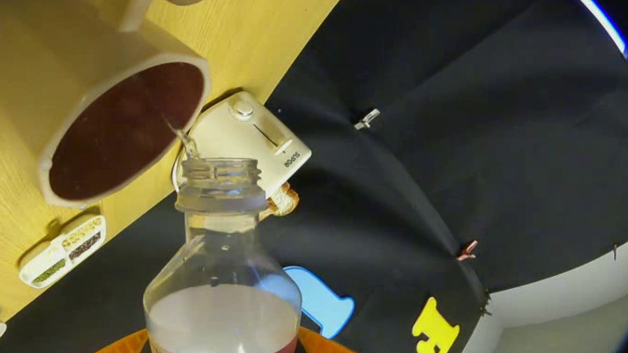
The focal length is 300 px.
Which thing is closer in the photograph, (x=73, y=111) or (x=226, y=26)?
(x=73, y=111)

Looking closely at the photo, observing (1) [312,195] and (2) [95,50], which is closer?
(2) [95,50]

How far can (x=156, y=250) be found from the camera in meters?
0.605

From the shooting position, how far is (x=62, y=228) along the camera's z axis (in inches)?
10.01

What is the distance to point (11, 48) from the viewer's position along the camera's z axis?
0.173ft

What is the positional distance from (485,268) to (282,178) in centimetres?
144.1

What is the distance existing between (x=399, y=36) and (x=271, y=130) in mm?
739

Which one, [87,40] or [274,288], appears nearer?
[87,40]

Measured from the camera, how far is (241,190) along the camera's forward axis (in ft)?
0.313

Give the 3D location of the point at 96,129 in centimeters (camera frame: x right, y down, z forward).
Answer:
(-9.6, -2.7, 11.1)

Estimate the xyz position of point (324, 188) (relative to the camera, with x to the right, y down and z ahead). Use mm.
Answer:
(34, 42, 988)

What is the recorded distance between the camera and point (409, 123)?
1.126 metres

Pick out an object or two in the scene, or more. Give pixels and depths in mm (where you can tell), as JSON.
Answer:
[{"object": "cream cup", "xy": [81, 97], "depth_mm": 54}, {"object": "dial", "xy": [243, 108], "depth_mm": 477}, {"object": "clear plastic bottle", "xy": [222, 320]}, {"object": "small rectangular box", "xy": [62, 250], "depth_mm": 257}]

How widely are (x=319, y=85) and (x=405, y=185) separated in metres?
0.562

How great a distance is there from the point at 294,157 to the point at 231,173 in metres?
0.413

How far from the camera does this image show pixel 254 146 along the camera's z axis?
1.524 feet

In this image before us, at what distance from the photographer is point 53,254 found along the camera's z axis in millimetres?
241

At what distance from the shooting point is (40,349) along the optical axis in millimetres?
334
